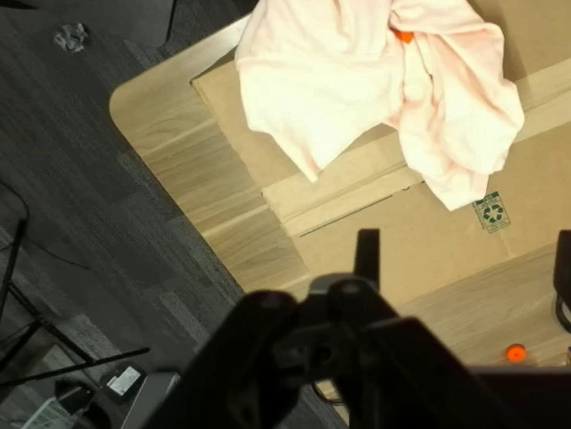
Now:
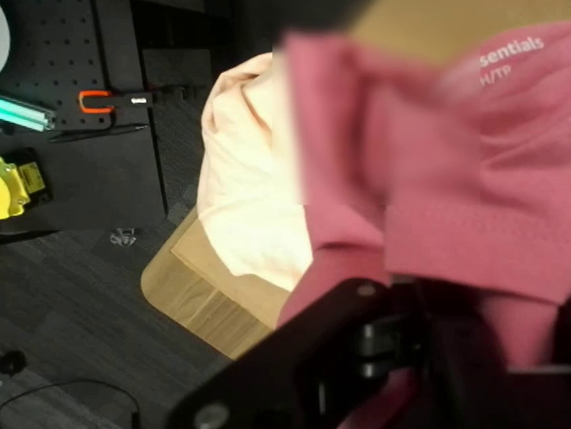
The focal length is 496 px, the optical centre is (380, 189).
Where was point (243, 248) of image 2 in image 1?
[268, 107]
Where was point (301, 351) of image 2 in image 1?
on the gripper
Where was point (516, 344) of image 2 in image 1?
moved
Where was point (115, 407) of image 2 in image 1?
[3, 207]
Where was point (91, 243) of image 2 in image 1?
[29, 33]
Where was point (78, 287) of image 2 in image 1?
out of view
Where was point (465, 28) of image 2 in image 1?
out of view
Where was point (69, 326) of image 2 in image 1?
out of view
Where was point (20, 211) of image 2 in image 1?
out of view
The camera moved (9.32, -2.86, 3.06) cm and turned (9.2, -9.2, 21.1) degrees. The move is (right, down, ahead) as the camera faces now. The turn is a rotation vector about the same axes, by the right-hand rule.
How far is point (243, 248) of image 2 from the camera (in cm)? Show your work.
Same point in image 1: (268, 107)
Lens distortion: small
Corrected for the turn = (268, 107) rotated by (-9.2, 9.2, -21.1) degrees = (342, 217)
Disparity in x = 342 − 243 = 99 px
Pixels from centre = 342 − 380 = -38 px
Depth = (focal length × move right − pixels from centre × move ahead) / disparity = (496 × 9.32 − (-38) × 3.06) / 99 = (4622.72 − (-116.28)) / 99 = 4739 / 99 = 47.9 cm
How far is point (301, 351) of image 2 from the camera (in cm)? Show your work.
Same point in image 1: it moves with the camera, so can't triangulate
Estimated depth ≈ 9.7 cm
